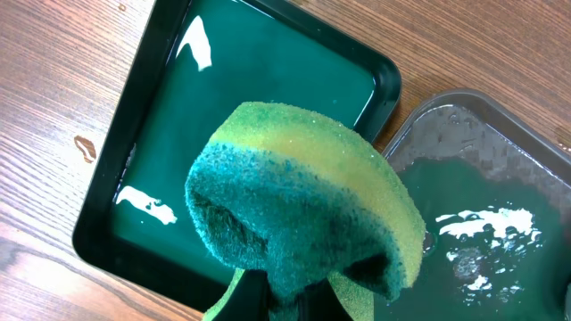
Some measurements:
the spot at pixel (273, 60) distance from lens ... 245 millimetres.
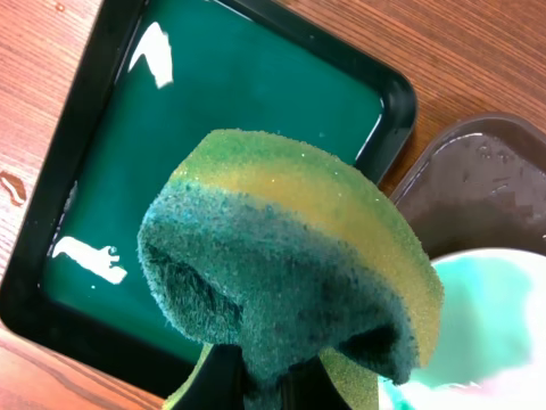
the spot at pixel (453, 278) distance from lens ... 273 millimetres.
